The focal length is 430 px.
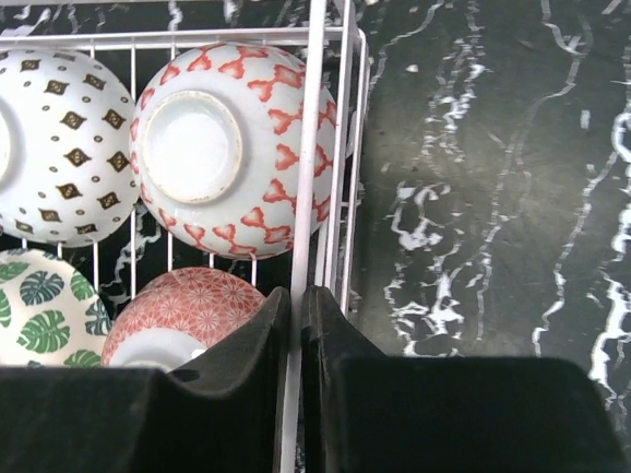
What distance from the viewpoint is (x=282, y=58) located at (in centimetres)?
19.9

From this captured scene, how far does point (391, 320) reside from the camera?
10.97 inches

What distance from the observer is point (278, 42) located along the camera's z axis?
0.257m

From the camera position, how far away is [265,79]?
188 millimetres

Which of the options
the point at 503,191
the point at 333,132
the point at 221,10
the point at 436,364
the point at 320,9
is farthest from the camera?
the point at 221,10

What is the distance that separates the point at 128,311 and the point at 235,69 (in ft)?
0.441

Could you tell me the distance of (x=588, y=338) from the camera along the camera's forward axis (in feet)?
0.832

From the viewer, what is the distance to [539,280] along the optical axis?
256 mm

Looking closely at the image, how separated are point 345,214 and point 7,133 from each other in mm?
183

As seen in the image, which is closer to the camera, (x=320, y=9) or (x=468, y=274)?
(x=320, y=9)

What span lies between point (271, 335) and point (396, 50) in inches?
8.47

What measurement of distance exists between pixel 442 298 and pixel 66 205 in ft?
0.731

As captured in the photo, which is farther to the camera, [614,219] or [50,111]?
[614,219]

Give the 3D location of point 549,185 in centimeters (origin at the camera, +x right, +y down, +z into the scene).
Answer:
(13.8, -3.0, 24.9)

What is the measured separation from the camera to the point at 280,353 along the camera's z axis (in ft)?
0.418

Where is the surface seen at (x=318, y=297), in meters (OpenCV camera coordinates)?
(0.001, 0.018, 0.128)

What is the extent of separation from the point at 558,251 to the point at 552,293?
25 millimetres

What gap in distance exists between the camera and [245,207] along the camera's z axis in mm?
193

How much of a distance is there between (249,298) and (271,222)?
0.190 feet

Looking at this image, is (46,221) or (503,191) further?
(503,191)

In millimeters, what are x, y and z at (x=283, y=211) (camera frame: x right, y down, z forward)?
(-15, -11, 199)

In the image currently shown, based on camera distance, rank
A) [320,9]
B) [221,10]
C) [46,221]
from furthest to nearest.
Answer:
[221,10] > [46,221] > [320,9]

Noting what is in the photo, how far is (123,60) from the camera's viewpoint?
0.291 metres
